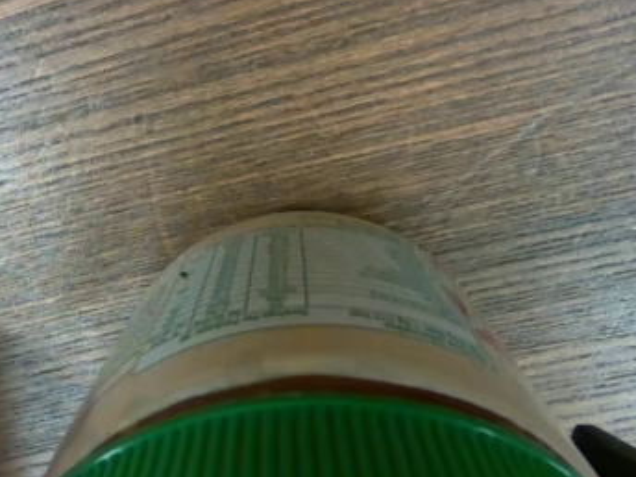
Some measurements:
Q1. Not the pixel distance, the real one: how far is the surface at x=509, y=428 from the surface at x=601, y=289?
A1. about 6.4 cm

Q2. I'd like to know the distance between the surface at x=56, y=52 and the surface at x=232, y=269.
A2. about 4.9 cm

Q3. In terms of distance to the camera, which is greater: the surface at x=509, y=428 or the surface at x=56, y=52?
A3. the surface at x=56, y=52

Q4. Distance of the surface at x=232, y=269 from the lens?
A4. about 8.9 cm

Q5. Say which is nearer to the lens: the surface at x=74, y=100 or the surface at x=426, y=342.
A5. the surface at x=426, y=342

